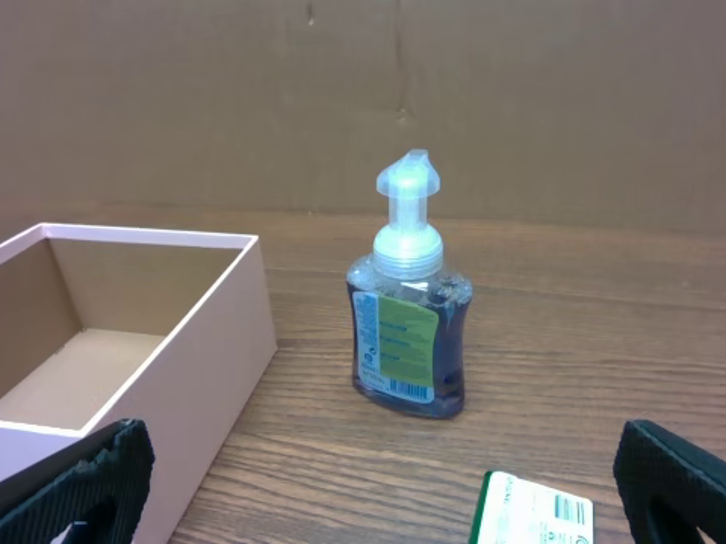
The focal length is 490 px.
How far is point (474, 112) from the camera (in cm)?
55.7
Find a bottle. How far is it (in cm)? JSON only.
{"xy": [409, 295], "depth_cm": 29.3}
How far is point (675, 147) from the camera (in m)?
0.532
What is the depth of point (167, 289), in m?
0.395
